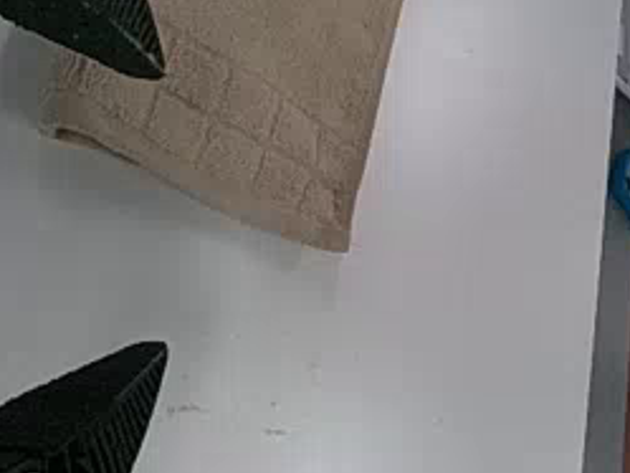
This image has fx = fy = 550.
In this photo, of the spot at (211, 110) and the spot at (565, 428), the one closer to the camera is the spot at (211, 110).
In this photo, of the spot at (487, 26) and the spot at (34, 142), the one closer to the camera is the spot at (34, 142).
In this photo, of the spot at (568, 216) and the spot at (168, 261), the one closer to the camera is the spot at (168, 261).
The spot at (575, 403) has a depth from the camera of 413mm.
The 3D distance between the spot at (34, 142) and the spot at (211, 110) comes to 76mm.
